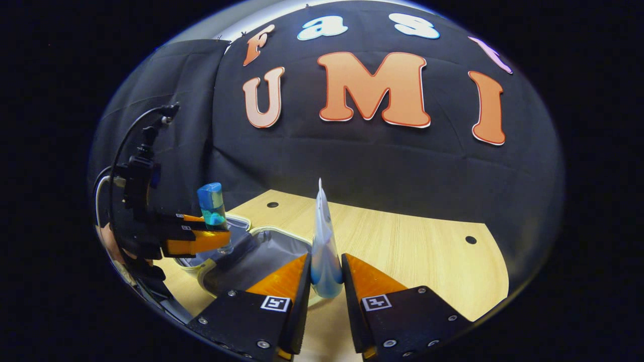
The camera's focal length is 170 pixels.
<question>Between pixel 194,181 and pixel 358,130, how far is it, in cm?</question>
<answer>93.0 centimetres</answer>
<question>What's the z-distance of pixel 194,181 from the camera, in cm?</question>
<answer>72.7 centimetres</answer>
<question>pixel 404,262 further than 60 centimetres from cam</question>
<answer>No</answer>
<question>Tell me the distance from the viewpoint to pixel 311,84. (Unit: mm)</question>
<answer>468 millimetres</answer>
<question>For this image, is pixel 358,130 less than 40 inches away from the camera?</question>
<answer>Yes</answer>
